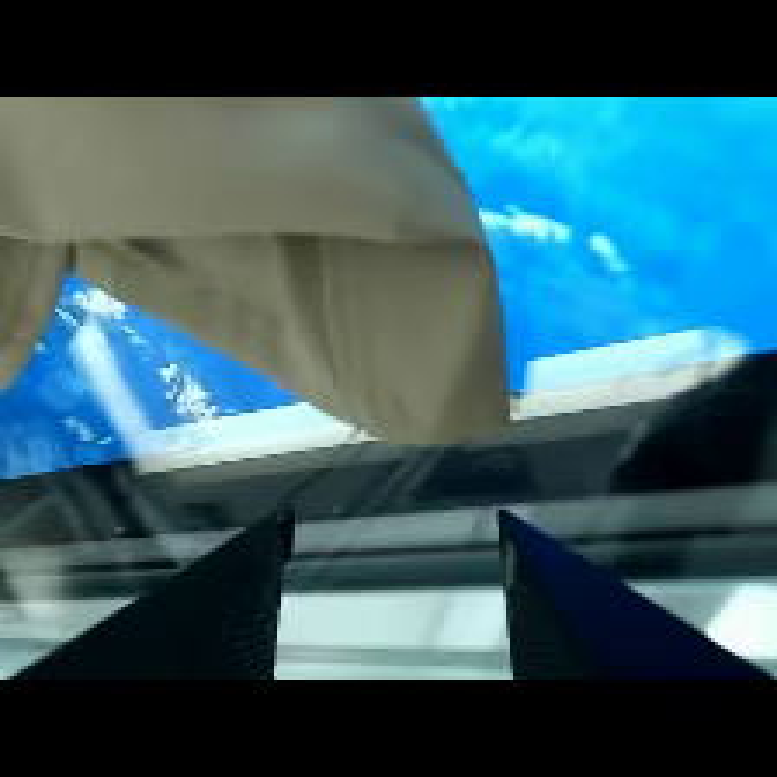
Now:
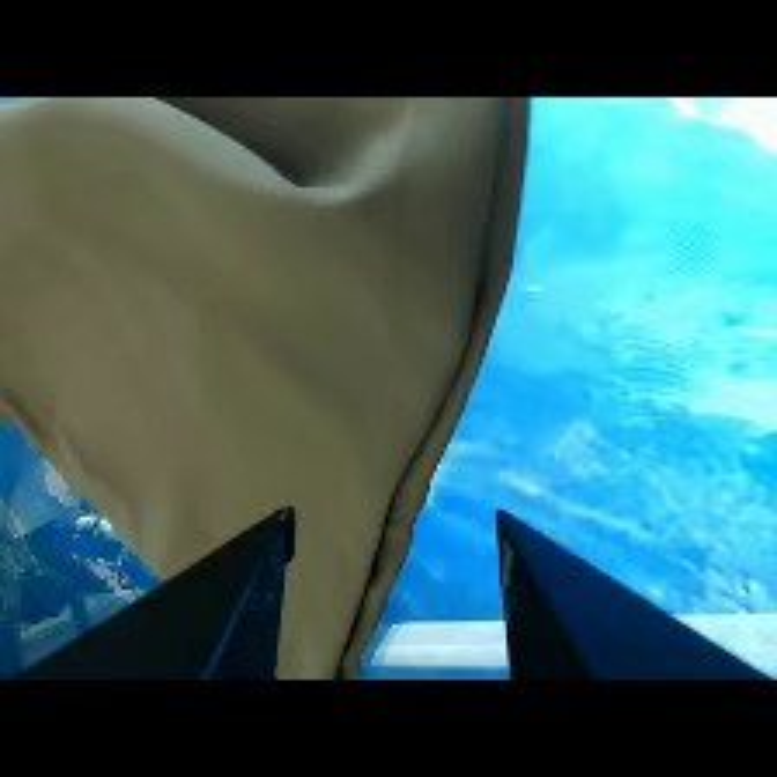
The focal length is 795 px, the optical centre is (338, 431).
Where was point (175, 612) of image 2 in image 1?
on the gripper
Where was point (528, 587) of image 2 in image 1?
on the gripper
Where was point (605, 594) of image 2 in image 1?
on the gripper
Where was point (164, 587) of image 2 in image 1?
on the gripper
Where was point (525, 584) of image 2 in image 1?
on the gripper
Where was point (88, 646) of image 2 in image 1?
on the gripper
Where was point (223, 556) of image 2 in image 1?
on the gripper
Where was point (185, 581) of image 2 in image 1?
on the gripper
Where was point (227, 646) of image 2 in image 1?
on the gripper
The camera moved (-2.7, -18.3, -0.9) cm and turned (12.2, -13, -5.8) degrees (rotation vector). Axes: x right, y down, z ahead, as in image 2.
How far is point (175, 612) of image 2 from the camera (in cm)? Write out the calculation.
In image 1: it moves with the camera, so can't triangulate
Depth by eye ≈ 11.8 cm
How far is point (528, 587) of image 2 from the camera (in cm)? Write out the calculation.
In image 1: it moves with the camera, so can't triangulate
Depth by eye ≈ 13.9 cm
